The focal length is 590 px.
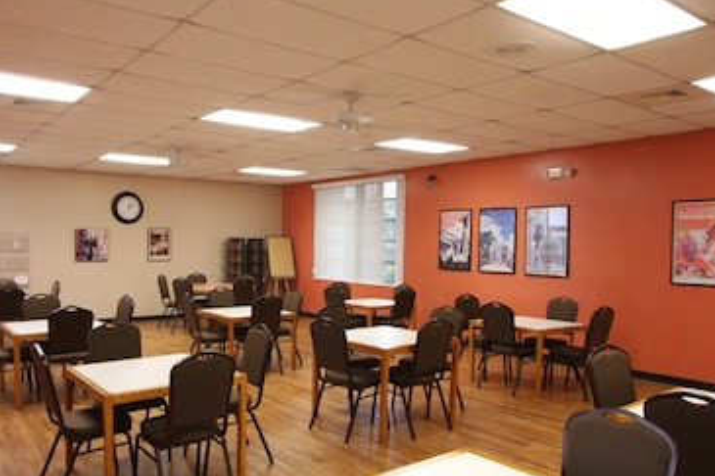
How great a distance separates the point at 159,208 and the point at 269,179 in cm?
223

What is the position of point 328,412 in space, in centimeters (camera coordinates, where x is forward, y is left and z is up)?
(544, 28, -163)

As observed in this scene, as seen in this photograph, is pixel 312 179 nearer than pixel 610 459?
No

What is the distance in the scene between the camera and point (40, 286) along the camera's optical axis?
1010cm

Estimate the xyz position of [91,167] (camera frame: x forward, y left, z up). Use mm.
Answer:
(10004, 4585, 1200)

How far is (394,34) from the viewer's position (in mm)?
3625

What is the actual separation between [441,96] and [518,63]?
102 centimetres

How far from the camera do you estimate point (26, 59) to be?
4055 mm

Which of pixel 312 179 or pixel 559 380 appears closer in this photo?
pixel 559 380

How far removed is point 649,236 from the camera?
277 inches

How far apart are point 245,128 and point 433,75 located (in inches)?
107

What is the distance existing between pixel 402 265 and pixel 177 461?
6538mm

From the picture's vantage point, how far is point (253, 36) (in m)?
3.65

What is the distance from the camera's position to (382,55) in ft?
13.2

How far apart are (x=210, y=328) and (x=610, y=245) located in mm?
5266

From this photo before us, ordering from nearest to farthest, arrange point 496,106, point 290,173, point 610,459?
point 610,459
point 496,106
point 290,173

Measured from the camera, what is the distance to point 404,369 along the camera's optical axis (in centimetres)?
504

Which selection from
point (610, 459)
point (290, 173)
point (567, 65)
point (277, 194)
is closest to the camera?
point (610, 459)

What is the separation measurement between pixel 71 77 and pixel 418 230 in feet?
21.0

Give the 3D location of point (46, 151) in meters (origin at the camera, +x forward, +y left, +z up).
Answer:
(8.26, 4.43, 1.22)

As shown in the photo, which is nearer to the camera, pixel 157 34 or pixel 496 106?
pixel 157 34

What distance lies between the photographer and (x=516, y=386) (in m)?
6.26

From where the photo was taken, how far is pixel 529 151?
820cm
